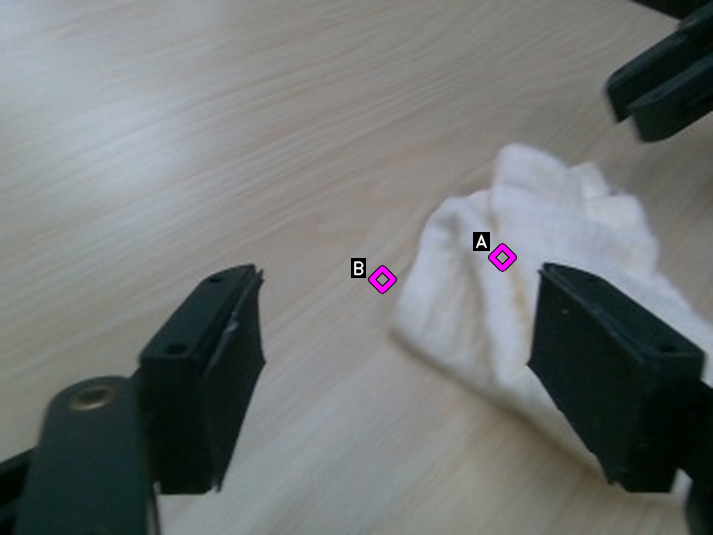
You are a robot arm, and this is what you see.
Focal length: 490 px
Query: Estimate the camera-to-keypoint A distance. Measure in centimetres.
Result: 21.0 centimetres
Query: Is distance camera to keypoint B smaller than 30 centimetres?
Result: yes
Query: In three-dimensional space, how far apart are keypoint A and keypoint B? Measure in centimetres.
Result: 5.3 centimetres
